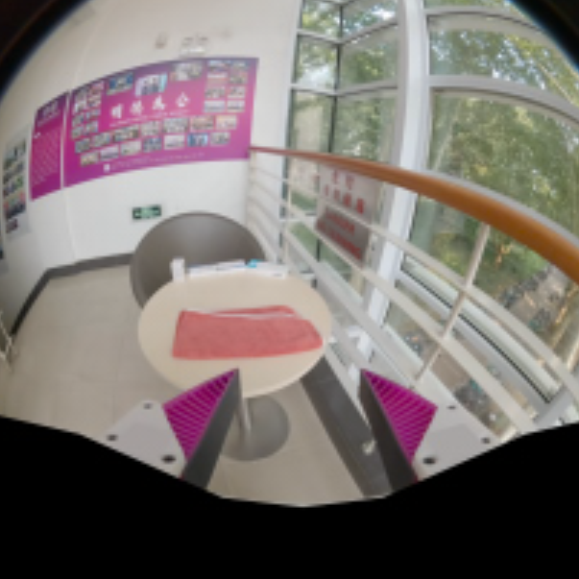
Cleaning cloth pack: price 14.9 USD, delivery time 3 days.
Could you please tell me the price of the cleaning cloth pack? 14.9 USD
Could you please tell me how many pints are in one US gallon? 8 pints
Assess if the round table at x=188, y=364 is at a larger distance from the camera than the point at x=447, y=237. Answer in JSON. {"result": false}
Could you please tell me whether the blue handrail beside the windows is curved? The handrail is orange-brown, not blue.
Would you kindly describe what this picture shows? A gripper faces a small round table with a folded reddish cloth on it, next to a grey chair, a railing with large windows, and a wall with purple posters.
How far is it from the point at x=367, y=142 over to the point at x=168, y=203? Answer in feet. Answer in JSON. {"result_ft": 6.9}
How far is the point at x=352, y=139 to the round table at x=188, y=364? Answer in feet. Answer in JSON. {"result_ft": 8.6}
